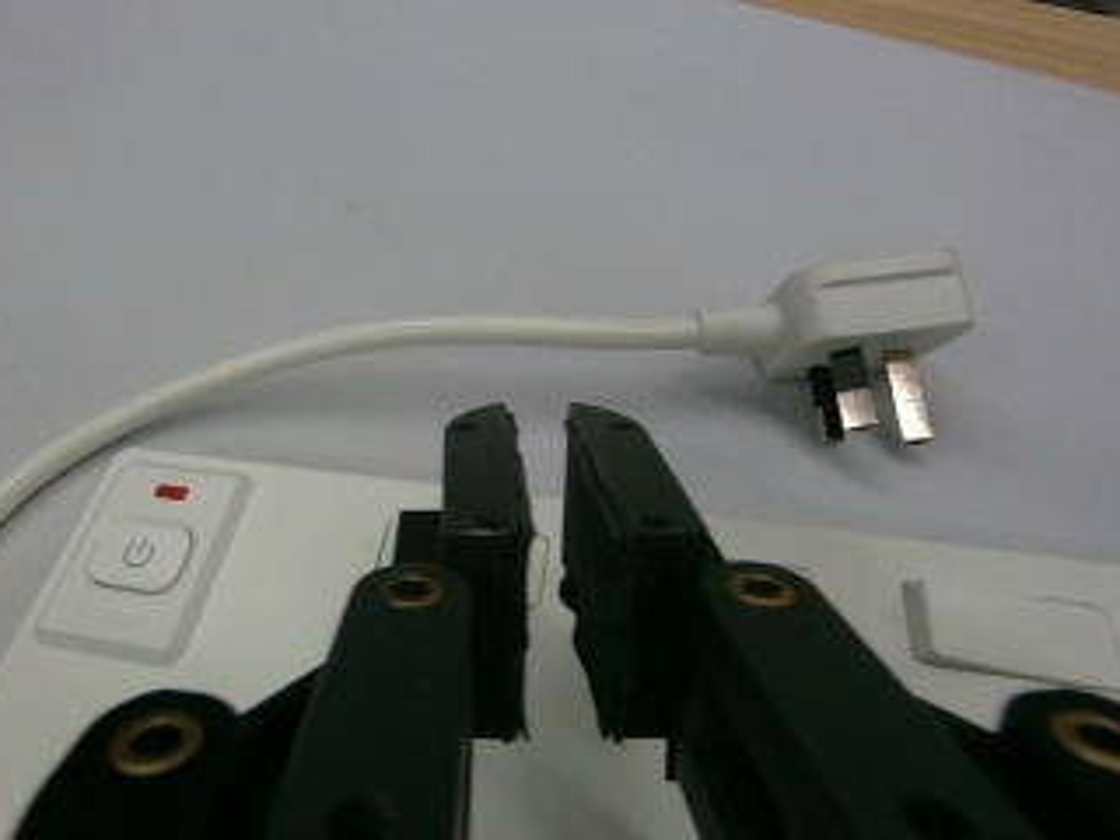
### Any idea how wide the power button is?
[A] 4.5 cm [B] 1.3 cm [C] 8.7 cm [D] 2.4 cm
B

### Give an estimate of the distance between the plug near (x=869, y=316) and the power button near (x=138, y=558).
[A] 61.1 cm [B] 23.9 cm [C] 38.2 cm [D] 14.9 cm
D

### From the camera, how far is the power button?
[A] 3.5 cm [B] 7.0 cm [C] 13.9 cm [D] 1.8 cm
C

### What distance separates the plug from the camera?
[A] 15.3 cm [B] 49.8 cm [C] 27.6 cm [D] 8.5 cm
A

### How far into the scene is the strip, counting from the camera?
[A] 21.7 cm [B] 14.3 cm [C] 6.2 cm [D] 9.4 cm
B

